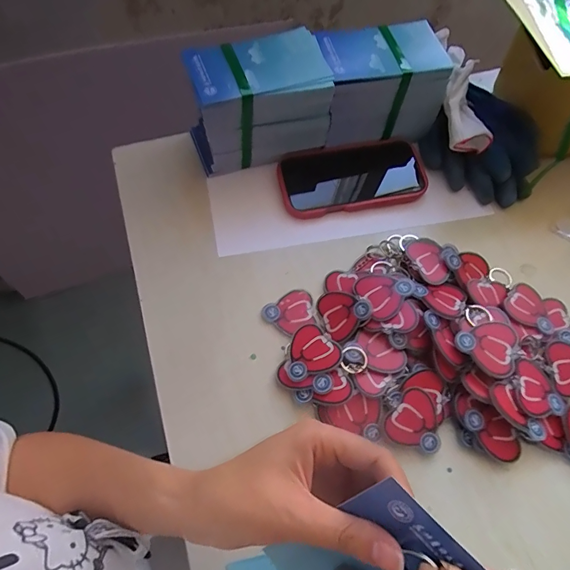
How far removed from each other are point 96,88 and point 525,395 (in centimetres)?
97.4

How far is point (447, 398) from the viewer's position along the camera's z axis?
36.0 cm

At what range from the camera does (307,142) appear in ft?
1.56

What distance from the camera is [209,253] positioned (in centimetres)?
42.7

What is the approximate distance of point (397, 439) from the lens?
344 mm

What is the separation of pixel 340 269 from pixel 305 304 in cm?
5.6

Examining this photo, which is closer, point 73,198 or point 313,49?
point 313,49

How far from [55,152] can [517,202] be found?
103.7cm

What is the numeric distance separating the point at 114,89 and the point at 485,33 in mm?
980

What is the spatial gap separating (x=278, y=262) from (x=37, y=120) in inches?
31.31

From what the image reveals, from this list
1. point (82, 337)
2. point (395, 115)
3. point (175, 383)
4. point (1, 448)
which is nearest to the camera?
point (1, 448)

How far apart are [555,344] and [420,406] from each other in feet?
0.50

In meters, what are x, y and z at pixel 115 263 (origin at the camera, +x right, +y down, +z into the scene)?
(-0.608, -0.075, 1.425)

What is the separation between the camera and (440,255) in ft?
1.39

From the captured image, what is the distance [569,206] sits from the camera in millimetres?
485

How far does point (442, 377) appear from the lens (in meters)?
0.36

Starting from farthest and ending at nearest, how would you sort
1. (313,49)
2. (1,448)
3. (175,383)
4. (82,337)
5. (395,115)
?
(82,337) > (395,115) > (313,49) > (175,383) > (1,448)

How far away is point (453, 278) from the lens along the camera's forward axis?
41.2cm

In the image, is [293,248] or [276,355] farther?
[293,248]

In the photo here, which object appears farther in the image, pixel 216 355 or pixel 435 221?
pixel 435 221

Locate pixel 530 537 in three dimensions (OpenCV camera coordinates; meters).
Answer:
(0.196, 0.202, 0.317)

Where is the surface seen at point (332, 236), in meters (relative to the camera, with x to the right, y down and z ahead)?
(0.053, -0.055, 0.446)

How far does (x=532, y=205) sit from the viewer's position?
484 millimetres
